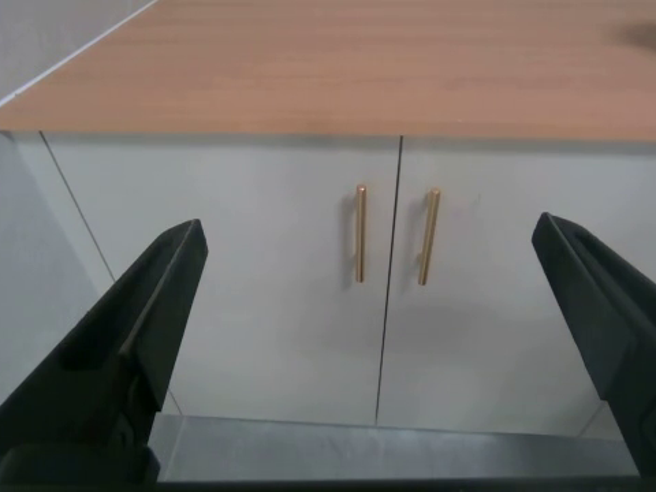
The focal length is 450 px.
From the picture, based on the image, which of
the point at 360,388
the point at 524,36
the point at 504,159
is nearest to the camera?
the point at 504,159

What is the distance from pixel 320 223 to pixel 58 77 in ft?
1.138

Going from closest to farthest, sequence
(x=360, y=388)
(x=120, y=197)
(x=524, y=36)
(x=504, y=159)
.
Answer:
(x=504, y=159)
(x=120, y=197)
(x=524, y=36)
(x=360, y=388)

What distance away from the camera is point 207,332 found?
2.176 feet

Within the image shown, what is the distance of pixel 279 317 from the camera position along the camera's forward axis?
62.5 centimetres

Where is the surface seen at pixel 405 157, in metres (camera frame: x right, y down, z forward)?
(0.075, -0.086, 0.433)

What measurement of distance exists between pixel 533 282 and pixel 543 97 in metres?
0.217

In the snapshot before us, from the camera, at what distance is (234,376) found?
74.1 centimetres

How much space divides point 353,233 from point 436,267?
11.3 centimetres

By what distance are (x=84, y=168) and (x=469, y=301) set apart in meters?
0.479

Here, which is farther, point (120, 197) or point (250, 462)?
point (250, 462)

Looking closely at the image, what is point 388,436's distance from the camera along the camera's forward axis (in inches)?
35.02

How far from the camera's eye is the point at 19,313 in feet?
1.612

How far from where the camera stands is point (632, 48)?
0.580 m

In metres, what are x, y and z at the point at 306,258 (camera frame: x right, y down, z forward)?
(-0.026, 0.016, 0.539)

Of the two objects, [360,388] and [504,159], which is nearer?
[504,159]

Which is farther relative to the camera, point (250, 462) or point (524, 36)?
point (250, 462)

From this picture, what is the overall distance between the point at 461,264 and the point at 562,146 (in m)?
0.174

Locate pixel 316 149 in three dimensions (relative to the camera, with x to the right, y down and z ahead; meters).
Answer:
(-0.012, -0.094, 0.436)

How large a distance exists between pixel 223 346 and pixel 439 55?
0.514m

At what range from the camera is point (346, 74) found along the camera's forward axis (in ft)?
1.644

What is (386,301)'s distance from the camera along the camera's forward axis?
22.94 inches

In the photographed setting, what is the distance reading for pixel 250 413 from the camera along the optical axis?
2.706ft
